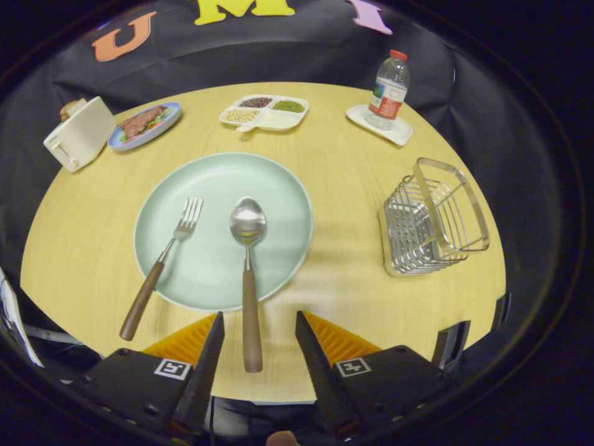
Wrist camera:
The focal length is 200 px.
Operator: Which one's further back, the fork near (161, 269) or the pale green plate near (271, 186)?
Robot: the pale green plate
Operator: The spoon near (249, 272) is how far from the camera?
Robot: 17.4 centimetres
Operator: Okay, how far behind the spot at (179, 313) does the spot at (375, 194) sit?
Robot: 10.0 centimetres
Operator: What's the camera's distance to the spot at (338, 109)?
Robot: 39.3 centimetres
